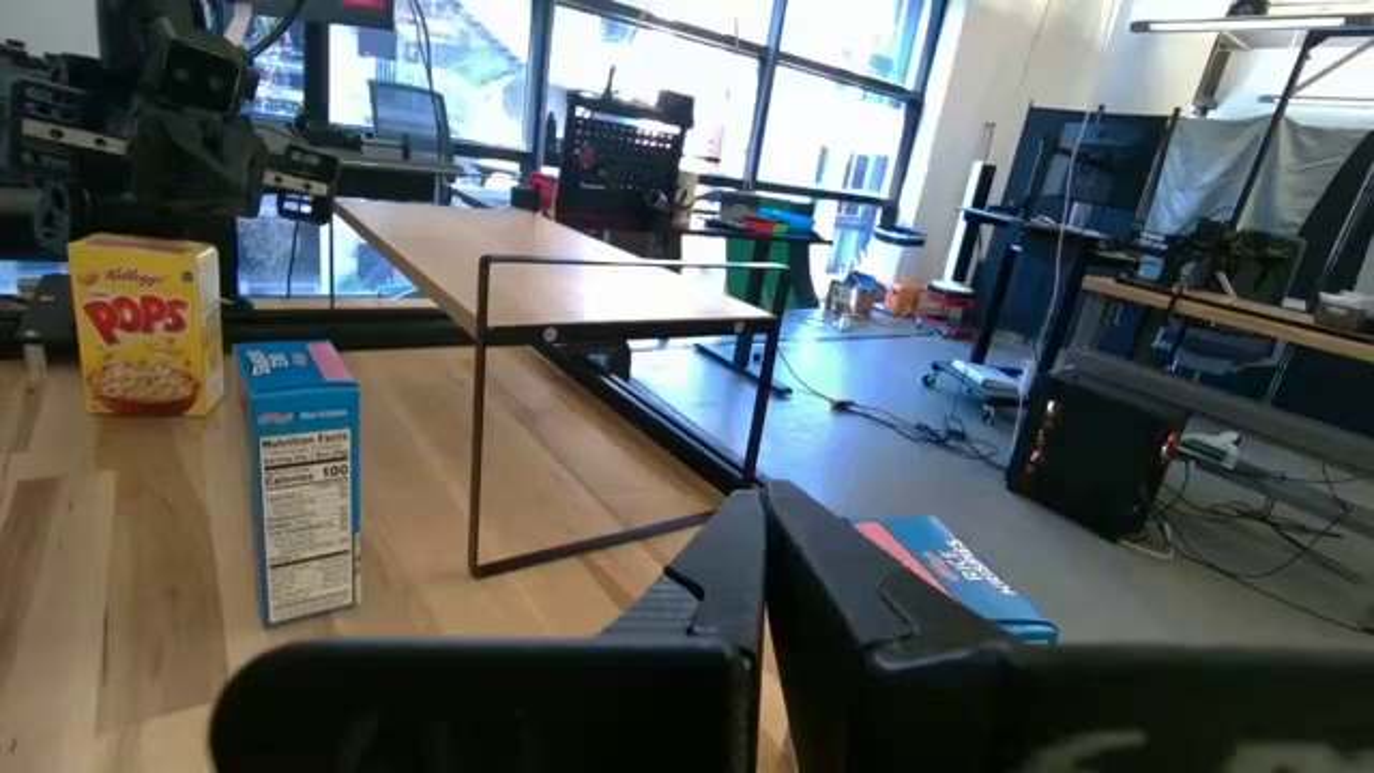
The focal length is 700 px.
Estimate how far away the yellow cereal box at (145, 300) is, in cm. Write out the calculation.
Physical size ≈ 12.7 cm
Edge pixels: (142, 239), (151, 414)
Size in pixels = √((151 − 142)² + (414 − 239)²) = 175 px
Depth = focal length × physical size / size in pixels = 700 × 12.7 / 175 = 50.8 cm
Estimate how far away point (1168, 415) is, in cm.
236.5
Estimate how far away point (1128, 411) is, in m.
2.44
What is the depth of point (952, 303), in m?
4.96
